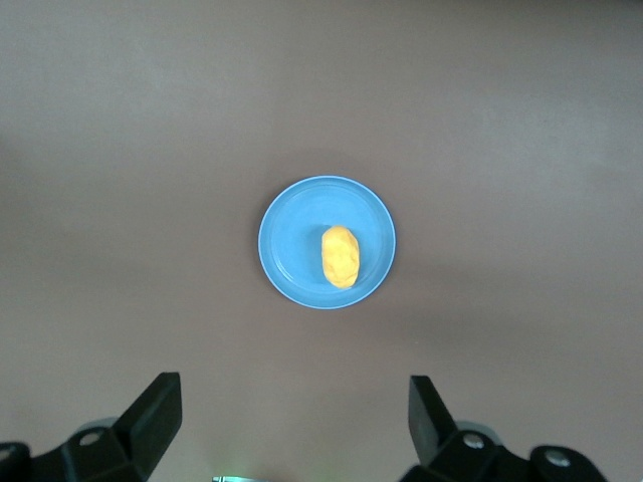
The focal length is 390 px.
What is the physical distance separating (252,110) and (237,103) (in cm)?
2.3

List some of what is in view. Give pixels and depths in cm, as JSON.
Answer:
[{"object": "potato", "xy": [339, 258], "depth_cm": 52.9}]

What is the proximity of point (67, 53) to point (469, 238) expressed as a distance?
2.033 ft

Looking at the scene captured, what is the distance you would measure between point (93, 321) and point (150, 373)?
0.389ft

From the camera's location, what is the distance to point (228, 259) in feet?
1.92

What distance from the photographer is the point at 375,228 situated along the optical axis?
56.6cm

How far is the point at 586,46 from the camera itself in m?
0.53

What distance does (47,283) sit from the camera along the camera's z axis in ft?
1.91

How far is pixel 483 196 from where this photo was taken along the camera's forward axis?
0.57 m

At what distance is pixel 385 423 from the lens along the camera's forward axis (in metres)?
0.65

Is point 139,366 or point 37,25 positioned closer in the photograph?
point 37,25

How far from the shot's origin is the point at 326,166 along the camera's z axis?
21.99 inches

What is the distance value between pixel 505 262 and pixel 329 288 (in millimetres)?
274

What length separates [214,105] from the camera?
0.54m

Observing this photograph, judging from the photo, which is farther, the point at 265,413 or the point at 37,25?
the point at 265,413

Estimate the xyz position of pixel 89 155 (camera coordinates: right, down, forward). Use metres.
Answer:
(-0.332, -0.124, 0.546)

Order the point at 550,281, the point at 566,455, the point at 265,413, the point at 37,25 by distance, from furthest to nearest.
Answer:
the point at 265,413 → the point at 550,281 → the point at 37,25 → the point at 566,455

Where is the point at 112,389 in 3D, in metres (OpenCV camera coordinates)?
(-0.343, 0.237, 0.624)
